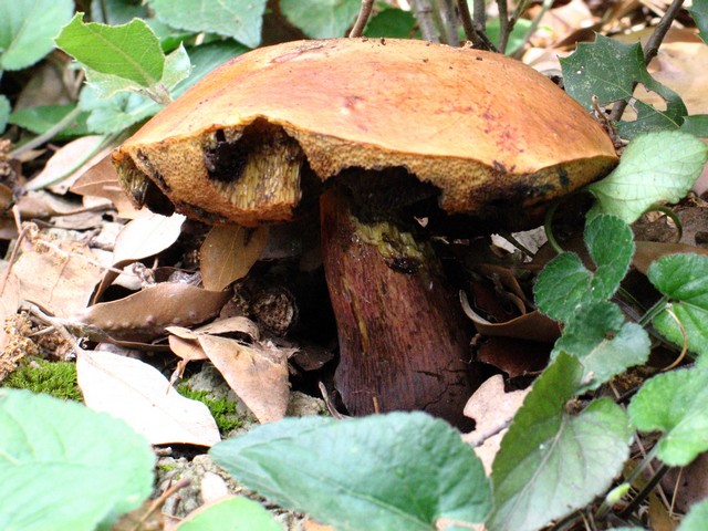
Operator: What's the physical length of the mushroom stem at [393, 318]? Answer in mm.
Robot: 65 mm
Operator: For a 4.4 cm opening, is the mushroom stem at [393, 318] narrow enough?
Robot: Yes
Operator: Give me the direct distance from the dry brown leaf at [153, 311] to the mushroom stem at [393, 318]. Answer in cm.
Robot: 7 cm
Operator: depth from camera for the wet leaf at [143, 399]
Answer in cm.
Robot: 26 cm
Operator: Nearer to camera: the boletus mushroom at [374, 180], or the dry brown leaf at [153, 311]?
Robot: The boletus mushroom
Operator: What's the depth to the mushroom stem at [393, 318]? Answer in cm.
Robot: 27 cm
